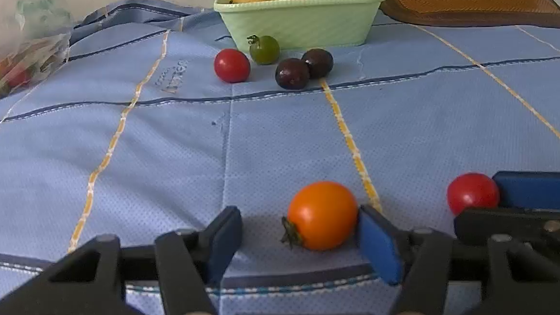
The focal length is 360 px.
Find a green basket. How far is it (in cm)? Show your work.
Location: (299, 22)
Endpoints: (223, 22), (378, 10)
Apparent size = √((378 − 223)² + (22 − 10)²) = 155 px
Actual size ≈ 15.4 cm
Depth = focal length × actual size ÷ apparent size = 360 × 15.4 ÷ 155 = 35.8 cm
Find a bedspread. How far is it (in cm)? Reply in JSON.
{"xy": [439, 99], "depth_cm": 26.1}
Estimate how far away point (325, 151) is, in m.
0.21
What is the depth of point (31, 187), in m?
0.19
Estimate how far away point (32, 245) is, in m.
0.15
